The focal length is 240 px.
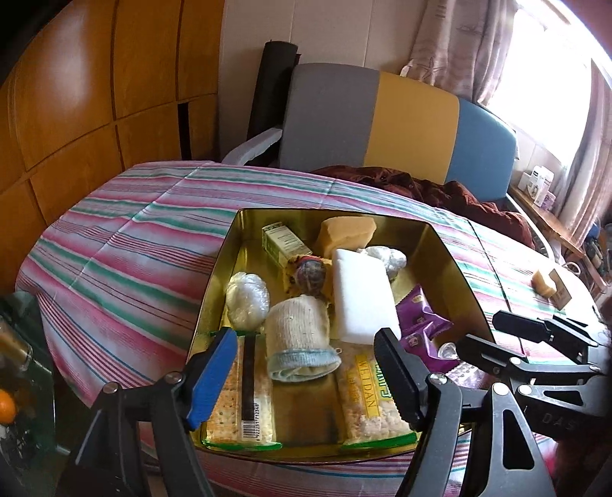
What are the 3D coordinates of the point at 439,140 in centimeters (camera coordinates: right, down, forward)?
(57.7, -54.4, 76.5)

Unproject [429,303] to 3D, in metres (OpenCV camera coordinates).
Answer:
(0.161, 0.045, 0.267)

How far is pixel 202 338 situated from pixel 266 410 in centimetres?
7.7

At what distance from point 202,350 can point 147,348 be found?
8.3cm

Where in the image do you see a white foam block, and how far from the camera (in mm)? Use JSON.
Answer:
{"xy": [361, 293], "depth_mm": 200}

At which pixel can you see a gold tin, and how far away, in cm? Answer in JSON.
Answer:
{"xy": [451, 267], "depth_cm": 25.4}

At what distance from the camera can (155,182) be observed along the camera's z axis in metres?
0.46

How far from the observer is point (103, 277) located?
246 mm

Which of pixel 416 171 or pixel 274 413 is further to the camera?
pixel 416 171

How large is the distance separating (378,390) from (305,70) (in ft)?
3.69

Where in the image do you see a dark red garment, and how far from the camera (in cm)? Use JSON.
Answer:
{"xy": [459, 191], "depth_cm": 69.9}

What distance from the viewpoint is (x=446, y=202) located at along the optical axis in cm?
70.8

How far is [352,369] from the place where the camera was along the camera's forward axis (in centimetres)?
17.7

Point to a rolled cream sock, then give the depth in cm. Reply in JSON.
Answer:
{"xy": [298, 333], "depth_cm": 17.6}

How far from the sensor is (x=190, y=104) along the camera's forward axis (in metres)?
0.84

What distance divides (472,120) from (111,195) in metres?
1.34

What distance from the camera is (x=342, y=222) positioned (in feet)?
0.89

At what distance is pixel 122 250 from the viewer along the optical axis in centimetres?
28.7

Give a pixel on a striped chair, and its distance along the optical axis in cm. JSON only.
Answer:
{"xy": [413, 125], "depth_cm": 76.7}

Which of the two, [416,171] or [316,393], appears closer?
[316,393]

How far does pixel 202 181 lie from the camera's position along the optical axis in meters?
0.46

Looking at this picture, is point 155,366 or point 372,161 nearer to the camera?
point 155,366
